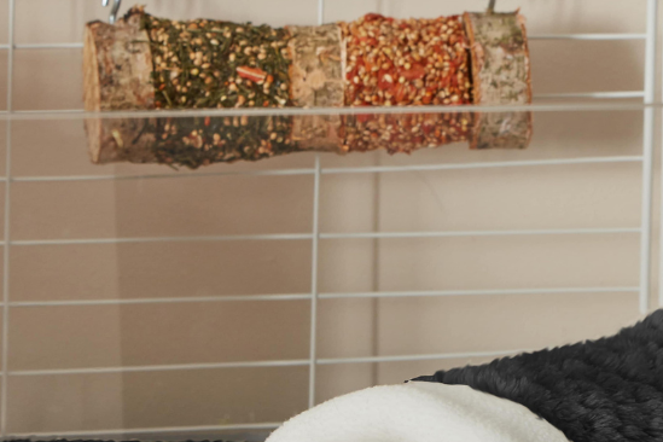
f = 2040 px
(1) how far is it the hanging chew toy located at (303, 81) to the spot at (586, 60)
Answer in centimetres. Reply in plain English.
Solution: 19.7 cm
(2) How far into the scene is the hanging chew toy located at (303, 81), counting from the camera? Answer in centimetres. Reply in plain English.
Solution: Its depth is about 94.0 cm.
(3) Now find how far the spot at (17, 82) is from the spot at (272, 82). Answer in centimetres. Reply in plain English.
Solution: It's about 20.4 cm.
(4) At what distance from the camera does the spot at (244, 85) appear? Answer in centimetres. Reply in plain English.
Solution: It's about 93.7 cm away.
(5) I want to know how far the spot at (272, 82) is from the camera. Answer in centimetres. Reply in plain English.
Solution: Depth: 94.0 cm.
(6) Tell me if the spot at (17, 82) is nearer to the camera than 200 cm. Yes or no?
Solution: yes
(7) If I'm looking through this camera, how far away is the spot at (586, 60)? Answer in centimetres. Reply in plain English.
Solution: Maybe 108.0 cm.
